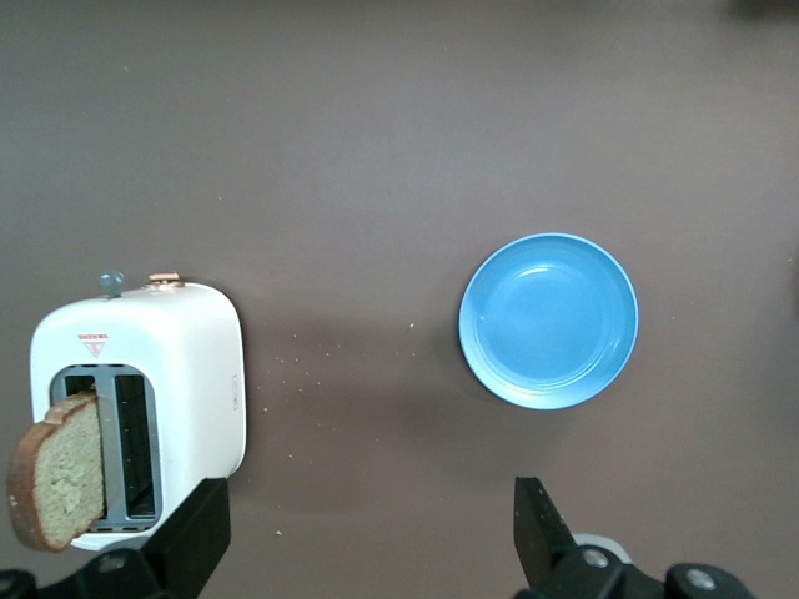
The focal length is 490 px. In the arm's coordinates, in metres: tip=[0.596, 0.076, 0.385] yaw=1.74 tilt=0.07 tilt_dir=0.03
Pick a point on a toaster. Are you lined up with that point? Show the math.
Toaster: at (156, 350)
Spot straight below the gripper: (398, 304)
Offset right in the image ≈ -0.195 m
Offset up in the image ≈ -0.006 m
Image right, in the arm's axes = (cos(yaw), sin(yaw)) = (cos(1.74), sin(1.74)) = (-0.168, 0.986)
Image up, in the arm's axes = (-sin(yaw), cos(yaw)) = (-0.986, -0.168)
Move = offset right * image right + offset up * image up = -0.195 * (-0.168, 0.986) + (-0.006) * (-0.986, -0.168) = (0.039, -0.191) m
Target = tip + move = (0.596, 0.076) + (0.039, -0.191) = (0.635, -0.115) m
Distance to move = sqrt(0.039^2 + (-0.191)^2) = 0.195 m
Lined up (within 0.02 m)? 0.195 >= 0.02, so no
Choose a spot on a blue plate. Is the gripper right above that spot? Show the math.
Blue plate: at (551, 306)
Spot straight below the gripper: (398, 304)
Offset right in the image ≈ 0.175 m
Offset up in the image ≈ -0.005 m
Image right, in the arm's axes = (cos(yaw), sin(yaw)) = (cos(1.74), sin(1.74)) = (-0.168, 0.986)
Image up, in the arm's axes = (-sin(yaw), cos(yaw)) = (-0.986, -0.168)
Move = offset right * image right + offset up * image up = 0.175 * (-0.168, 0.986) + (-0.005) * (-0.986, -0.168) = (-0.024, 0.173) m
Target = tip + move = (0.596, 0.076) + (-0.024, 0.173) = (0.572, 0.249) m
Distance to move = sqrt((-0.024)^2 + 0.173^2) = 0.175 m
Lined up (within 0.02 m)? 0.175 >= 0.02, so no
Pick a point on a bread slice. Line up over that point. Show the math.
Bread slice: at (56, 489)
Spot straight below the gripper: (398, 304)
Offset right in the image ≈ -0.256 m
Offset up in the image ≈ -0.100 m
Image right, in the arm's axes = (cos(yaw), sin(yaw)) = (cos(1.74), sin(1.74)) = (-0.168, 0.986)
Image up, in the arm's axes = (-sin(yaw), cos(yaw)) = (-0.986, -0.168)
Move = offset right * image right + offset up * image up = -0.256 * (-0.168, 0.986) + (-0.100) * (-0.986, -0.168) = (0.142, -0.236) m
Target = tip + move = (0.596, 0.076) + (0.142, -0.236) = (0.738, -0.160) m
Distance to move = sqrt(0.142^2 + (-0.236)^2) = 0.275 m
Lined up to begin with (within 0.02 m)? 0.275 >= 0.02, so no
